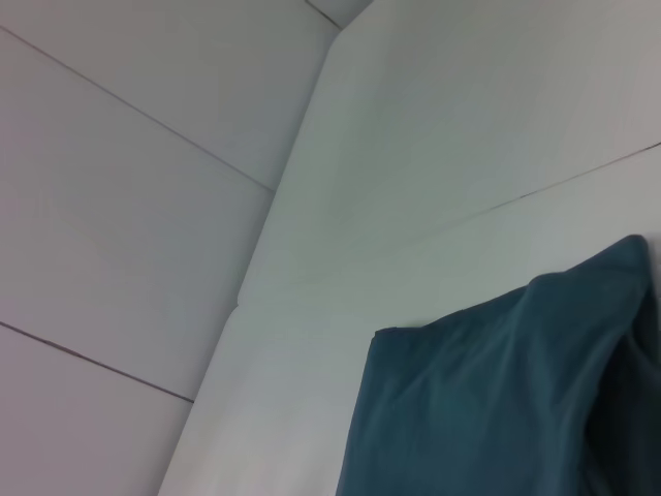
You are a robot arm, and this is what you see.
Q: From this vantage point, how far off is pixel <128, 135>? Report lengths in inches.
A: 38.0 inches
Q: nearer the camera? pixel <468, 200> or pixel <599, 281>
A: pixel <599, 281>
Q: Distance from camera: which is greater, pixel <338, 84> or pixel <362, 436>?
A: pixel <338, 84>
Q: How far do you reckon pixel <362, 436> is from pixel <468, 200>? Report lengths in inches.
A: 9.1 inches
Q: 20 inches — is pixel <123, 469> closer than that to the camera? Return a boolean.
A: false
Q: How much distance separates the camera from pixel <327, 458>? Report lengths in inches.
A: 22.5 inches
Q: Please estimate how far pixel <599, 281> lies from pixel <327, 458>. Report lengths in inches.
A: 12.0 inches
